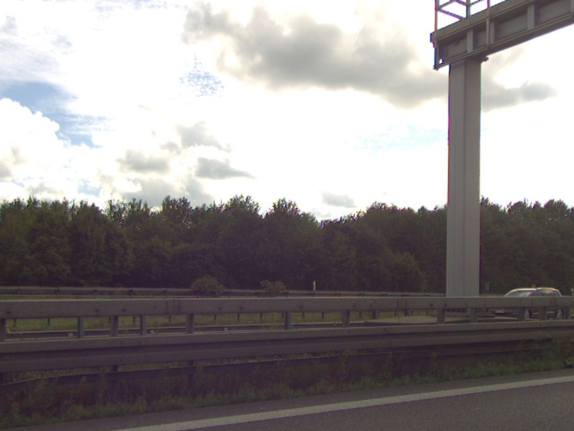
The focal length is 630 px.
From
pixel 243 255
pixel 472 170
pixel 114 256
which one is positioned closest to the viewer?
pixel 472 170

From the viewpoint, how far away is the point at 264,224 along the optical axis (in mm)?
62495

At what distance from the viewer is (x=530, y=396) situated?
8092 mm

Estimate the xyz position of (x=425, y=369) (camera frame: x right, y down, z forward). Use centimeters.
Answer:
(211, 228, 987)

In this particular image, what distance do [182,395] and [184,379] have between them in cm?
68

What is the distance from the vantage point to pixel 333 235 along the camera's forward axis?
63.6 m

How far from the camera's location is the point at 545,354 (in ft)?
38.1

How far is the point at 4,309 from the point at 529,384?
7.00 m

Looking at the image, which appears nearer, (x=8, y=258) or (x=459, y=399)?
(x=459, y=399)

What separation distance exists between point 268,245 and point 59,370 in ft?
175

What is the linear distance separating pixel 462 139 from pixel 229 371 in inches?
258

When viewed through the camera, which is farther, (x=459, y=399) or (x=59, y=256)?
(x=59, y=256)

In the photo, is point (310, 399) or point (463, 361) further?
point (463, 361)

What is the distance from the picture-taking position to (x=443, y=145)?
41.5ft

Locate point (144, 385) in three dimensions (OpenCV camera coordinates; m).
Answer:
(-1.74, 1.97, 7.43)

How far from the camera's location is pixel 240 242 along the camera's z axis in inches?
2375

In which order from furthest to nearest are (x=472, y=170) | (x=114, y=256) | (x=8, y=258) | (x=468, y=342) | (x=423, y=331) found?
(x=114, y=256), (x=8, y=258), (x=472, y=170), (x=468, y=342), (x=423, y=331)

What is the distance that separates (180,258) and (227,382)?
5111cm

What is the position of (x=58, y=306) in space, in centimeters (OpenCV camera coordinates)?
(-255, 97, 676)

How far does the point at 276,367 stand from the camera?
29.2ft

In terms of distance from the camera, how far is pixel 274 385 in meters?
8.23

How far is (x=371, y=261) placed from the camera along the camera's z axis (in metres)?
66.3

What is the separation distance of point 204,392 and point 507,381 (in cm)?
443
